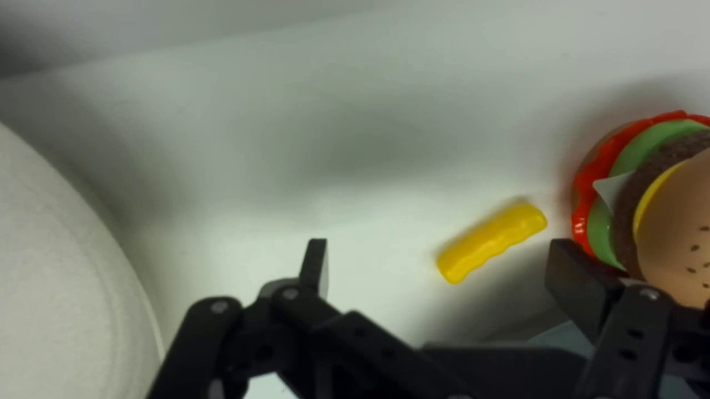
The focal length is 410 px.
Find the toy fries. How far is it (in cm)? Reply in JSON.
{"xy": [491, 243], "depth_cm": 18.9}
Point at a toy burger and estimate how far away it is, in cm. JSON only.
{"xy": [674, 226], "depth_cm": 14.0}
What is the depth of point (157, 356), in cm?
18.1
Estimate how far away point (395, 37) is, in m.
0.161
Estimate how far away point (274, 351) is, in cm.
11.6
